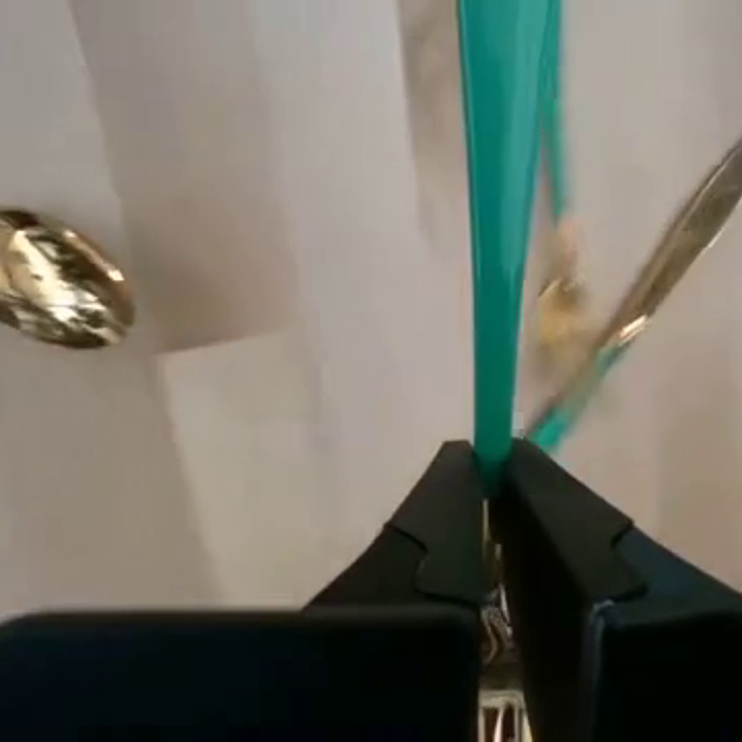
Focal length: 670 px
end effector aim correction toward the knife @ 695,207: Right 9.9 cm; up 2.2 cm
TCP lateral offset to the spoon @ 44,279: Left 11.5 cm
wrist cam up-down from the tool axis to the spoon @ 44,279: Up 1.4 cm
